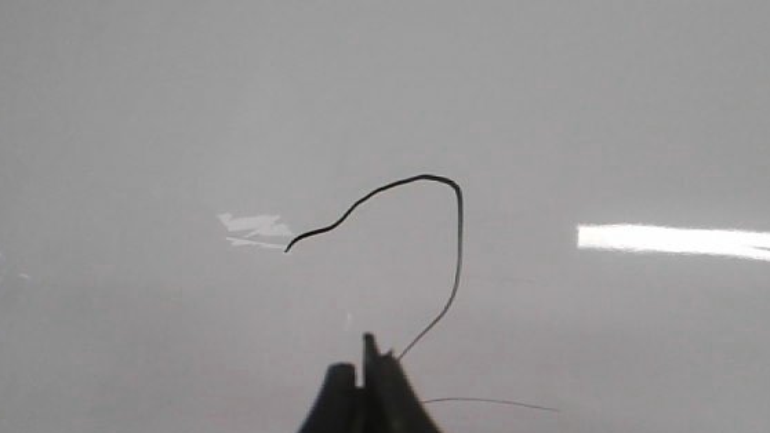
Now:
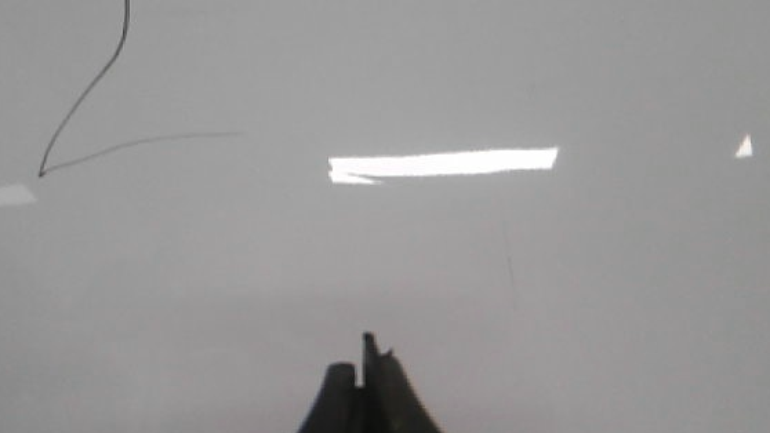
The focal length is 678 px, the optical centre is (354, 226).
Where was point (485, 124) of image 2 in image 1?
out of view
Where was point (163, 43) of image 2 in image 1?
[490, 306]
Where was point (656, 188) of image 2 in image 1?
out of view
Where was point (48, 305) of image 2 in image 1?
out of view
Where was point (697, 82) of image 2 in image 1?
out of view
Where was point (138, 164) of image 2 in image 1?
[455, 417]
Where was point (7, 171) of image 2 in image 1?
hidden
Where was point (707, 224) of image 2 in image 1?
out of view
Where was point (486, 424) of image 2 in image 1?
out of view
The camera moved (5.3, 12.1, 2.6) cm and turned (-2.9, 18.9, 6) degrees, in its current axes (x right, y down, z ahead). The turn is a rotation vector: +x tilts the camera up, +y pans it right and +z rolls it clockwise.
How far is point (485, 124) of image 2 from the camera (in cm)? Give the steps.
Same point in image 1: out of view, so can't triangulate
Depth ≈ 34.9 cm
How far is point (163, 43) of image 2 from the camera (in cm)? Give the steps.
Same point in image 1: (490, 306)
Lens distortion: small
Without the rotation = (490, 306) rotated by (2.9, -18.9, -6) degrees = (270, 268)
Disparity in y = 268 − 43 = 225 px
Pixels from centre = 268 − 226 = 42 px
Depth = (focal length × move down − pixels from centre × move ahead) / disparity = (678 × 12.1 − 42 × 2.6) / 225 = (8203.8 − 109.2) / 225 = 8094.6 / 225 = 36.0 cm
